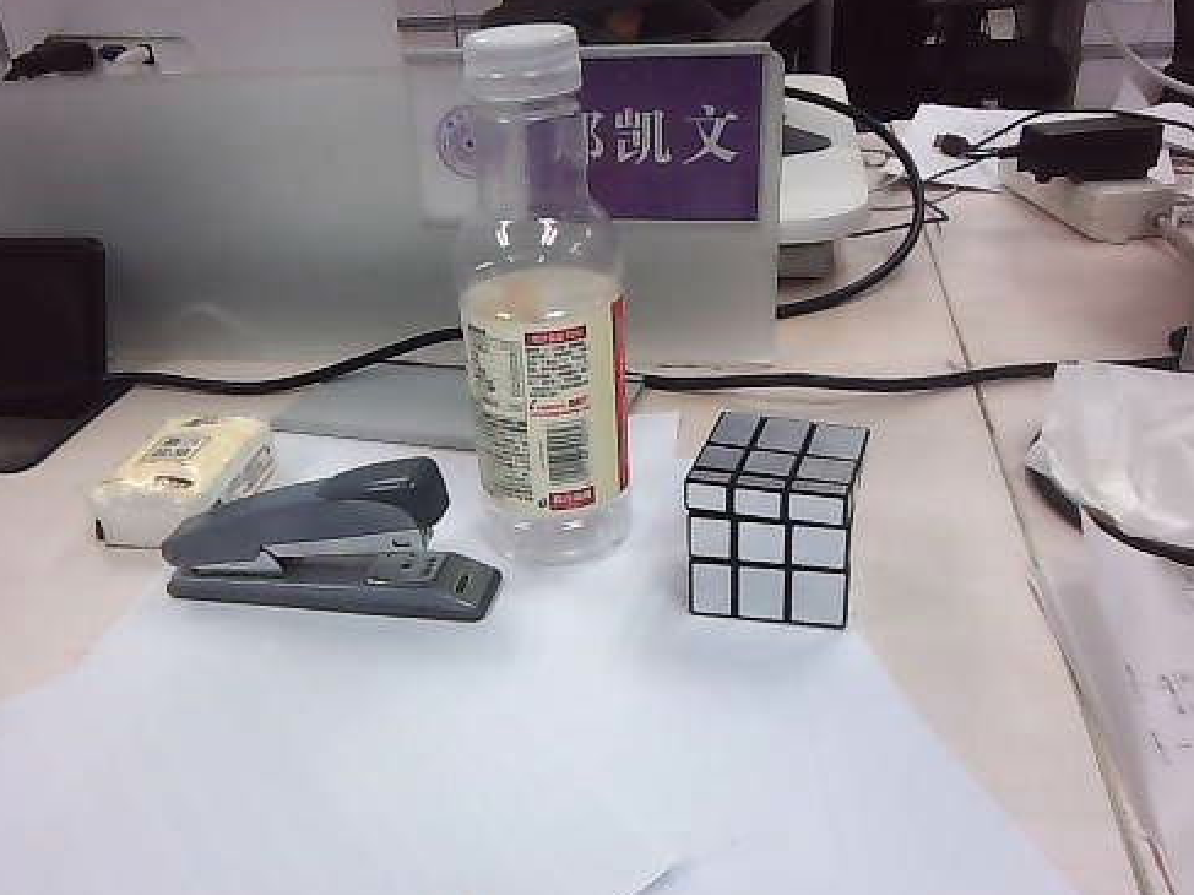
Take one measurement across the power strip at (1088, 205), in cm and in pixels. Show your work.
Real size ≈ 11.3 cm
Endpoints: (1018, 195), (1171, 217)
Size in pixels = √((1171 − 1018)² + (217 − 195)²) = 155 px
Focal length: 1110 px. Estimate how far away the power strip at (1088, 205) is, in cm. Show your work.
Depth = focal length × real size / size in pixels = 1110 × 11.3 / 155 = 80.9 cm
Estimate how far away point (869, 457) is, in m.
0.519
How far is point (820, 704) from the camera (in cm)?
37.2
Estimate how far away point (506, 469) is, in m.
0.442
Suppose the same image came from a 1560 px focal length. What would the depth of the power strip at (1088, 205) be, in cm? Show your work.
Depth = focal length × real size / size in pixels = 1560 × 11.3 / 155 = 113.7 cm
